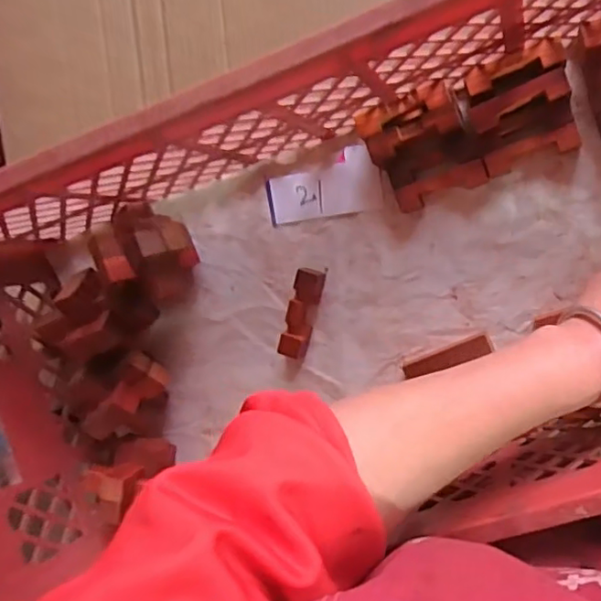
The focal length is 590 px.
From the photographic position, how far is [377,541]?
0.293m

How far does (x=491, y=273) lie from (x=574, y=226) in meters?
0.081

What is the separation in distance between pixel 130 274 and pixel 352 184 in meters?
0.203

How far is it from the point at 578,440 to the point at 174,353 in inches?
15.07

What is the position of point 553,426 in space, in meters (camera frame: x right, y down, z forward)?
(0.211, 0.105, 0.454)

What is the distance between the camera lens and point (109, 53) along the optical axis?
0.621 meters

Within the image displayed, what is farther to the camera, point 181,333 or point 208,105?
point 181,333

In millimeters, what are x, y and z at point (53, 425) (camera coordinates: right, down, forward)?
(-211, 113, 614)

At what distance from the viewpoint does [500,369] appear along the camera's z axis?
337mm

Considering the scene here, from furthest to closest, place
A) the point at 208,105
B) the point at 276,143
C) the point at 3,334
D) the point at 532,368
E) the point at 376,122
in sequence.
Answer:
1. the point at 3,334
2. the point at 276,143
3. the point at 376,122
4. the point at 208,105
5. the point at 532,368

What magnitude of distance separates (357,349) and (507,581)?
0.332 m

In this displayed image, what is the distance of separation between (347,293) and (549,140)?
0.731 feet

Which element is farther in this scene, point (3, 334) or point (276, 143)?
point (3, 334)

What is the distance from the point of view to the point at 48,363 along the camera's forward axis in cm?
62.6

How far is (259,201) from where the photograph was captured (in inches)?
22.25

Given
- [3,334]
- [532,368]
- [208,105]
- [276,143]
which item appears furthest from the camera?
[3,334]

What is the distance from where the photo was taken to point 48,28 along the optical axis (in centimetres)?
63.2

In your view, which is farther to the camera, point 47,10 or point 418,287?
point 47,10

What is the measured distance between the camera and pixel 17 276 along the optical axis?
0.629m

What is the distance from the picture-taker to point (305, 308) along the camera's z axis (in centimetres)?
55.2

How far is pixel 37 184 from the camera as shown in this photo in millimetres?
457

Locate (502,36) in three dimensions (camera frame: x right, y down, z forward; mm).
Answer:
(146, -190, 396)

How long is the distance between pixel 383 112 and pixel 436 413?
268 millimetres
